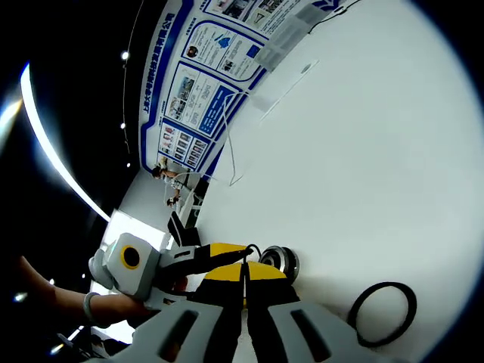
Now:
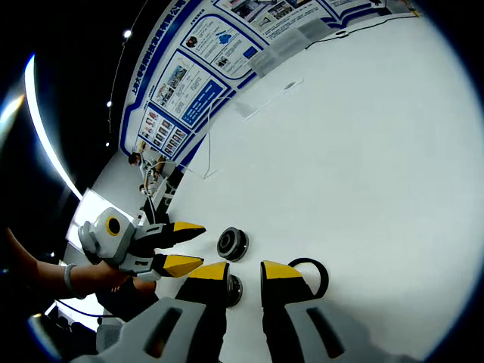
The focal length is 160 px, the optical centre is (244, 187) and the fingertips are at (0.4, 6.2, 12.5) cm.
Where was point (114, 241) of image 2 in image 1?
[134, 276]
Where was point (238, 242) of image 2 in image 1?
[286, 264]
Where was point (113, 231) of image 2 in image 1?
[131, 264]
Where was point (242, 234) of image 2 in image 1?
[289, 253]
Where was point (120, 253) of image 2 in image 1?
[143, 290]
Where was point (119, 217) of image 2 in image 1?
[137, 245]
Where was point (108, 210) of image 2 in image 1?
[123, 238]
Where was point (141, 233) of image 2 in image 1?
[167, 259]
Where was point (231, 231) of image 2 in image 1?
[273, 250]
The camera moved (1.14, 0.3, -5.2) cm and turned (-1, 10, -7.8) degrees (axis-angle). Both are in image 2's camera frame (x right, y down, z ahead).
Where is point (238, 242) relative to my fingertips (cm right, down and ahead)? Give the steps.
Same point in image 1: (286, 264)
Lens distortion: too large to triangulate
Depth ≈ 17.8 cm
Right of the camera ≈ -0.8 cm
Down from the camera ≈ 6.4 cm
Offset = (right, down, depth) - fingertips = (-0.8, 6.4, 17.8) - (0.4, 6.2, 12.5) = (-1.2, 0.2, 5.3) cm
Is that point where the fingertips would close? no
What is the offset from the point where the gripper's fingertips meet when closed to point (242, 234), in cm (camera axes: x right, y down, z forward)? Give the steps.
Same point in image 1: (289, 253)
Lens distortion: too large to triangulate
Depth ≈ 19.0 cm
Right of the camera = (x - centre x) · depth / focal length = (242 - 244) · 19.0 / 160 = -0.2 cm
Down from the camera = (y - centre y) · depth / focal length = (234 - 187) · 19.0 / 160 = 5.6 cm
Offset = (right, down, depth) - fingertips = (-0.2, 5.6, 19.0) - (0.4, 6.2, 12.5) = (-0.6, -0.6, 6.5) cm
Is that point where the fingertips would close? no
